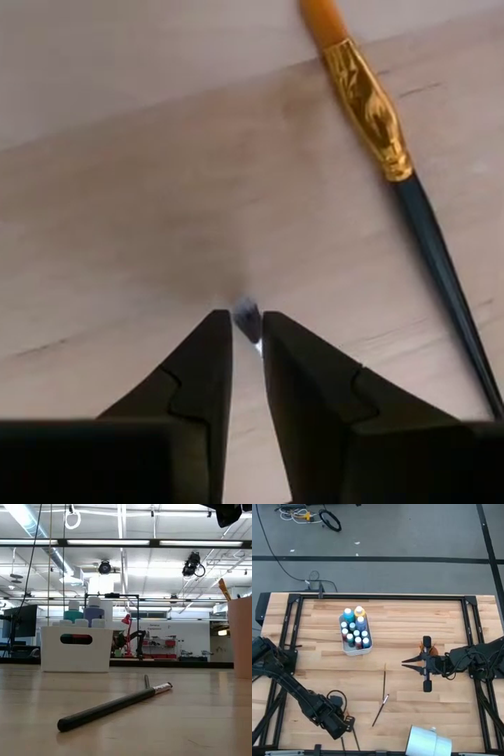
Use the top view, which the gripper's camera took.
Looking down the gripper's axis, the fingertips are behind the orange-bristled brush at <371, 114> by 0.7cm.
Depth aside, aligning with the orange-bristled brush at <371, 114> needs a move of 2.6cm to the right and 5.1cm up.
